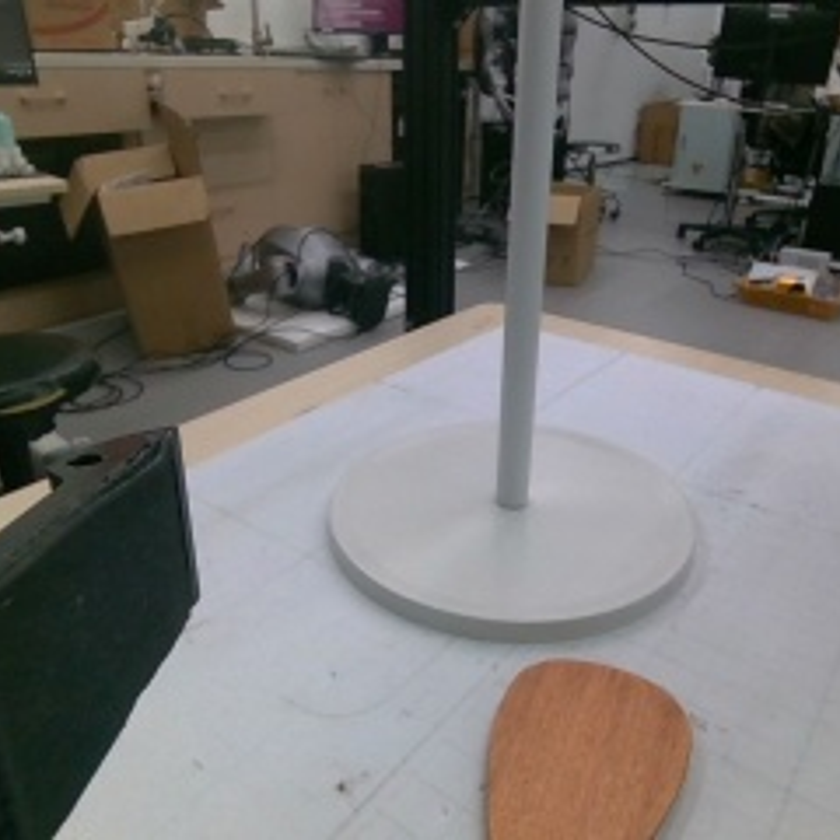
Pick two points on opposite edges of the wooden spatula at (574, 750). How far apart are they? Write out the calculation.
Actual span: about 7.6 cm
Endpoints: (491, 750), (687, 750)
Span in the image = 687 - 491 = 196 px
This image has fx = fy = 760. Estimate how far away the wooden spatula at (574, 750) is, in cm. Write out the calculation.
Distance from the camera = focal length * actual span / span in the image = 760 * 7.6 / 196 = 29.5 cm
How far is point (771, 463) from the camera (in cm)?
52.0
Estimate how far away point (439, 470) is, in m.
0.473
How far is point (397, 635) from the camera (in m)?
0.356
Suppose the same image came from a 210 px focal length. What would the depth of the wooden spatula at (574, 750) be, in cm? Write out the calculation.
Distance from the camera = focal length * actual span / span in the image = 210 * 7.6 / 196 = 8.1 cm
